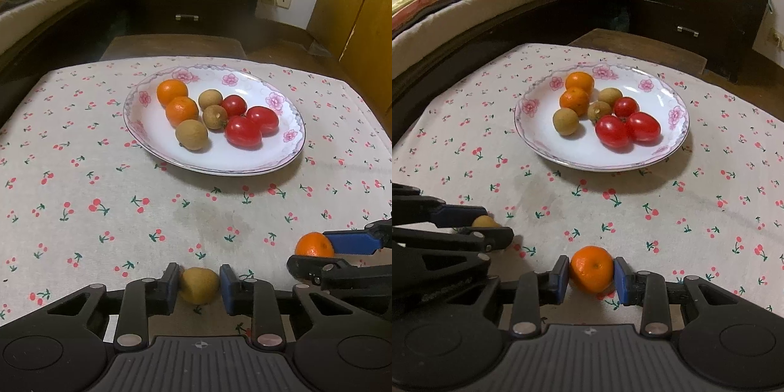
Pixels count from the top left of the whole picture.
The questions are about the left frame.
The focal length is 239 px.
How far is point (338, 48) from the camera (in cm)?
79.8
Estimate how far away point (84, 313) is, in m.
0.072
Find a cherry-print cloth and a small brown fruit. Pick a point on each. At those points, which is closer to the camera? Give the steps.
Cherry-print cloth: pixel (75, 191), depth ≈ 19.2 cm
Small brown fruit: pixel (199, 290), depth ≈ 14.1 cm
Comparison: 14.1 < 19.2
Answer: small brown fruit
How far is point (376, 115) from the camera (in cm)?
68.1
